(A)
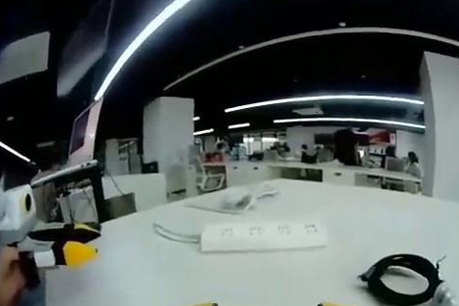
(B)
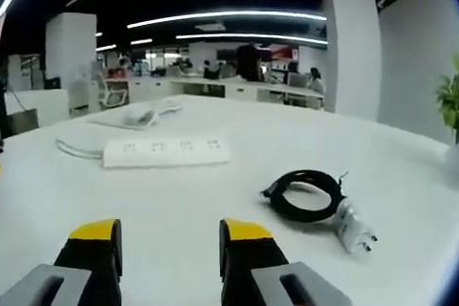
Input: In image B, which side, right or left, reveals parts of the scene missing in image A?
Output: right
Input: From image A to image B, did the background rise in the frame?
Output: yes
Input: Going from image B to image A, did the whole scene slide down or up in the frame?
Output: down
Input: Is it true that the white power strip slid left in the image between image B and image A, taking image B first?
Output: no
